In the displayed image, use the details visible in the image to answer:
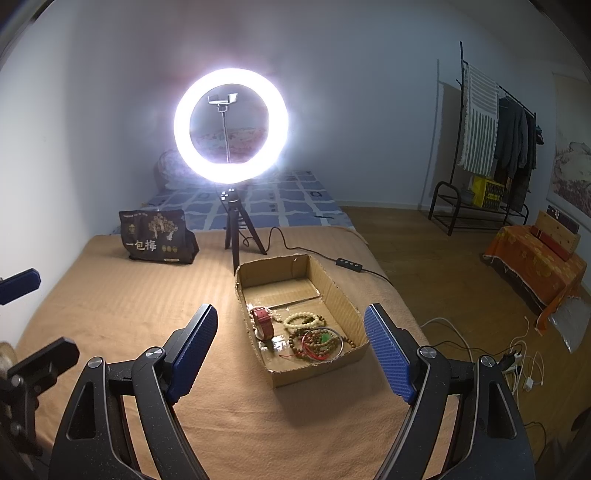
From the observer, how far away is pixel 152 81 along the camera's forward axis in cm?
85.2

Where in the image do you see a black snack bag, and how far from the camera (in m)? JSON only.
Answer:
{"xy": [157, 236], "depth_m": 0.535}

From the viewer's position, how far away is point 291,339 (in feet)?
1.169

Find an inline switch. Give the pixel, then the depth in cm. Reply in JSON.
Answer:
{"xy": [349, 264], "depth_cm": 56.2}

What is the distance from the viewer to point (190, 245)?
56.1cm

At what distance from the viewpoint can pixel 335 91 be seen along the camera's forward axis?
1404 mm

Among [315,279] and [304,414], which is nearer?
[304,414]

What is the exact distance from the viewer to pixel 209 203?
0.980m

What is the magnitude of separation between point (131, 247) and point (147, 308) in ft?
0.777

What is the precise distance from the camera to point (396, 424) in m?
0.226

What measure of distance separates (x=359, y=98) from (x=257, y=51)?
851 millimetres

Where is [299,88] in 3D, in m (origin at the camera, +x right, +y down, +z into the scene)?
(0.066, -1.146, 1.378)

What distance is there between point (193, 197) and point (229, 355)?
36.15 inches

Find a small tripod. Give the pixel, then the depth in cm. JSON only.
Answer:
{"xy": [232, 212], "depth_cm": 51.9}

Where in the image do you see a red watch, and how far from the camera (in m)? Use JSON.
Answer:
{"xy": [262, 321], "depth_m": 0.342}

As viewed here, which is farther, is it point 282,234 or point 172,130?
point 172,130

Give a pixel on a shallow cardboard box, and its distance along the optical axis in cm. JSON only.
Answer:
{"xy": [334, 291], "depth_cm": 41.7}

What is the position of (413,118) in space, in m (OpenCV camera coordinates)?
(1.054, -1.092, 1.521)

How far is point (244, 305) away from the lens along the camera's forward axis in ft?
1.337

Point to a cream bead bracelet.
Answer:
(302,318)

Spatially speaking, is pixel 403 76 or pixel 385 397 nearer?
pixel 385 397

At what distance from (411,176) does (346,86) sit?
0.985 meters

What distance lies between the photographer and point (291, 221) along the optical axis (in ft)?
2.724
